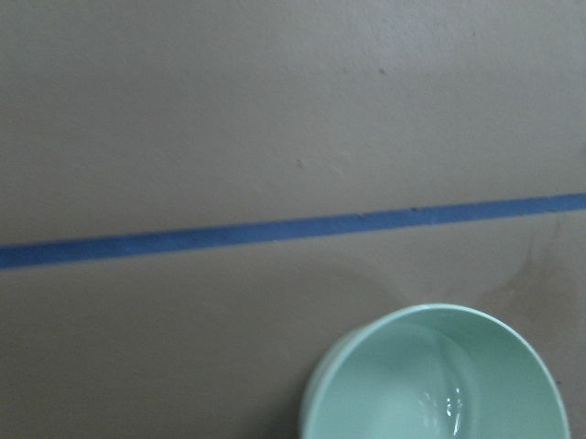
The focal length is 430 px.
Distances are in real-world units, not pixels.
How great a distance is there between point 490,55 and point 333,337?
0.186 m

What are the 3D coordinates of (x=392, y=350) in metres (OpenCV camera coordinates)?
(0.048, 0.063, 0.207)

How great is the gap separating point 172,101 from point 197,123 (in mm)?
15

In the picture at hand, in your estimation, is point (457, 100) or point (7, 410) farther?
point (457, 100)

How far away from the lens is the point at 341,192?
8.57 inches

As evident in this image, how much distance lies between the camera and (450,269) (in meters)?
0.227

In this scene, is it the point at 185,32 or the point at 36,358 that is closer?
the point at 36,358

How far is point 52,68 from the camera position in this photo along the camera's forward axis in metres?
0.191

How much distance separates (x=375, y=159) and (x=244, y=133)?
7.0cm

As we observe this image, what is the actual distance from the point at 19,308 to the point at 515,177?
25.8 centimetres

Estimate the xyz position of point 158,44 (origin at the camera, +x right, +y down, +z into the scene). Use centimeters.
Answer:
(-6.4, -8.5, 20.4)

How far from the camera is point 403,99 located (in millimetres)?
232

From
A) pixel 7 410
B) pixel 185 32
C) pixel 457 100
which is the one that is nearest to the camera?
pixel 7 410

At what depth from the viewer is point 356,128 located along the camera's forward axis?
0.733ft

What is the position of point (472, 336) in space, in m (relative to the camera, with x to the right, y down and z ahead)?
(0.087, 0.055, 0.206)

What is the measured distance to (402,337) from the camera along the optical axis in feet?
0.684

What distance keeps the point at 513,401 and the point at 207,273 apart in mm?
160

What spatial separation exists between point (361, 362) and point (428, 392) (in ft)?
0.130

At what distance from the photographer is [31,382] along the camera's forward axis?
176mm

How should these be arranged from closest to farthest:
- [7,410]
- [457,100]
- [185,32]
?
[7,410], [185,32], [457,100]

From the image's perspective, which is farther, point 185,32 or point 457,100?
point 457,100

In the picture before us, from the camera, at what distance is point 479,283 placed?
23.0 centimetres

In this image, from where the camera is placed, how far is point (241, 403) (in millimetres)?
195
